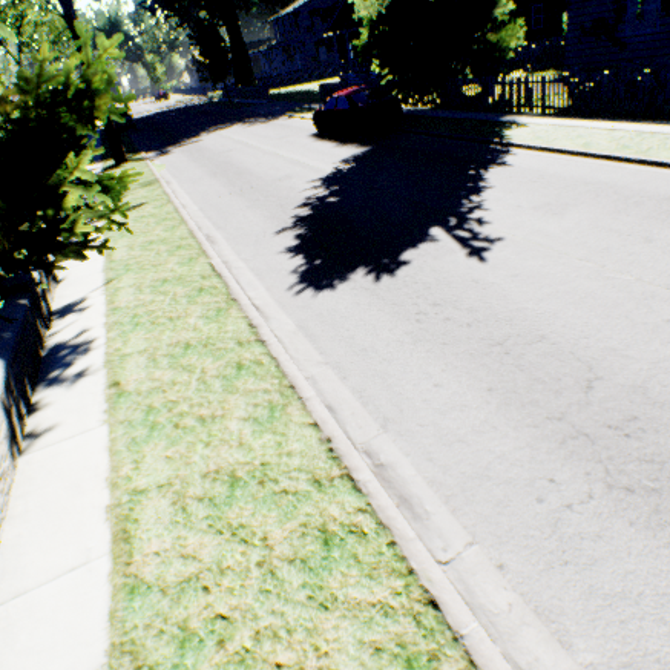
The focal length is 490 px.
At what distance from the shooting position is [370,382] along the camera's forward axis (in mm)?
5457

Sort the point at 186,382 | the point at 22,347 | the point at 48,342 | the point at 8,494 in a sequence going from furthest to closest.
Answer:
1. the point at 48,342
2. the point at 22,347
3. the point at 186,382
4. the point at 8,494

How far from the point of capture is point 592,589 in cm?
329

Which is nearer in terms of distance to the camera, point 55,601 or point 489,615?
point 489,615

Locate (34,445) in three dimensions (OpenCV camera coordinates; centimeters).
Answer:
(-320, 113, 542)

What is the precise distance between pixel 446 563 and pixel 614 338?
322 centimetres

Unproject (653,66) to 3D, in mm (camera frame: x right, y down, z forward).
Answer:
(11177, -9440, 16119)

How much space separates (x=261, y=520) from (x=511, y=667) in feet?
6.38

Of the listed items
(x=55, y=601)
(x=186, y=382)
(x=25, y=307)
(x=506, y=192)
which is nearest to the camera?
(x=55, y=601)

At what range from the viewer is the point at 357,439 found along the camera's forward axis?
4.78 metres

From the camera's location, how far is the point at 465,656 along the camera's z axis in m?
3.01

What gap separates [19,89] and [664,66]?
1927 centimetres

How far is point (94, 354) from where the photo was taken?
690cm

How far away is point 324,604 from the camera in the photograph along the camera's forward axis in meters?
3.41

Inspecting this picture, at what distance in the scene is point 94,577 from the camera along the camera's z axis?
3.92 metres

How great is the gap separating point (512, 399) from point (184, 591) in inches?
127

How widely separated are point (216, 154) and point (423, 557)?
814 inches

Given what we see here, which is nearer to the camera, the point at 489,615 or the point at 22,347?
the point at 489,615

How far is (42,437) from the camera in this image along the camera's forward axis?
5.51 m

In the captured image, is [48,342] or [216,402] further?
[48,342]

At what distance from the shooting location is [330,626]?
329cm

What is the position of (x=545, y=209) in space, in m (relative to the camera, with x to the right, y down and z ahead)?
(3.87, -2.35, 8.78)

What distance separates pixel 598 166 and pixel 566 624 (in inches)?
398
